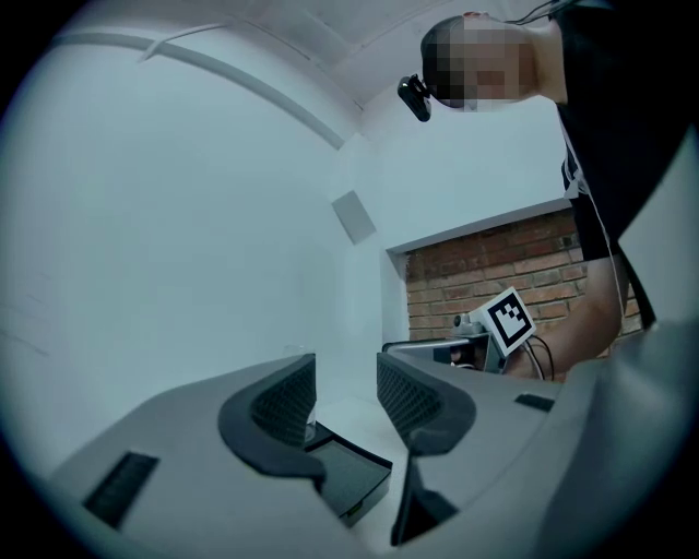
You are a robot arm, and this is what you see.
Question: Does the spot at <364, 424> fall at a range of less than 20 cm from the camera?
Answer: No.

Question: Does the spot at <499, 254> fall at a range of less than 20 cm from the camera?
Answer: No.

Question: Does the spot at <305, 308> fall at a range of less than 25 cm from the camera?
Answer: No.

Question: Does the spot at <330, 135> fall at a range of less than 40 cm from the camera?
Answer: No.

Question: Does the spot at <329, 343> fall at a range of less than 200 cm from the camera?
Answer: Yes.

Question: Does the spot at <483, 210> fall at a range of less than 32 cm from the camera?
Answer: No.

